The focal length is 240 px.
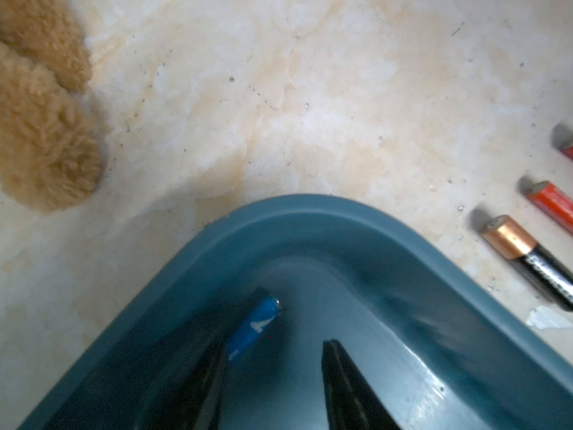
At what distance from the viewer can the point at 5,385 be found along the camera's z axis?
125 mm

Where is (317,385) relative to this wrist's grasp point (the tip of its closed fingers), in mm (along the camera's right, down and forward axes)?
(17, 27, 22)

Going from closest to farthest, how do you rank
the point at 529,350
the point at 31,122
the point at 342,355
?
the point at 529,350 → the point at 342,355 → the point at 31,122

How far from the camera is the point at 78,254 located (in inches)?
5.39

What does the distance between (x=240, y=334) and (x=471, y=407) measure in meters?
0.113

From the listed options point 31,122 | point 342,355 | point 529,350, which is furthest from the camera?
point 31,122

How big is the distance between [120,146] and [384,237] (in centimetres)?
16.1

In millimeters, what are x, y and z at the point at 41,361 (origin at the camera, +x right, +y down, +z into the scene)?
(-133, 75, 127)

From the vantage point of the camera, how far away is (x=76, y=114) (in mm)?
127

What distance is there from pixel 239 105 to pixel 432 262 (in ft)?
0.433

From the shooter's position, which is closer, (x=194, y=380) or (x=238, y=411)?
(x=194, y=380)

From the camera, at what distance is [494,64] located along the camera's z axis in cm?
14.8

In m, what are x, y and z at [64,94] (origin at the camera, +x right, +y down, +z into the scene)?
(-0.122, -0.062, 0.128)

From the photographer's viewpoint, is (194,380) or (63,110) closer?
(194,380)

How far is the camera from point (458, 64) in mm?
149

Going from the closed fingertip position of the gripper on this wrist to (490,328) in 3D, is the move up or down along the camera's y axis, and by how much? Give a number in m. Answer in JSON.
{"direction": "up", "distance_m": 0.021}

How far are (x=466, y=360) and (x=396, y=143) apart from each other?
10.3cm

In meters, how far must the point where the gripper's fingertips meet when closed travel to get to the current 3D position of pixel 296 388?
0.037

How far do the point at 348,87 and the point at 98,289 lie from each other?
184mm

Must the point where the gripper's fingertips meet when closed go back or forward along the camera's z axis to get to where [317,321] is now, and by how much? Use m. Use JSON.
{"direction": "forward", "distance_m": 0.028}

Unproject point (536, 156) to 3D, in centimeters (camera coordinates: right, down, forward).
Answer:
(13.8, -3.1, 13.6)

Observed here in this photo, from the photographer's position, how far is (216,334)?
0.123 meters

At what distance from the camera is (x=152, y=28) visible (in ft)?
0.540

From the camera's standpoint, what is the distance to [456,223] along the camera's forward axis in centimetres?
13.2

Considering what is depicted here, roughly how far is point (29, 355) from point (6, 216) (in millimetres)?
79

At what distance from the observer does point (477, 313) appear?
0.068 meters
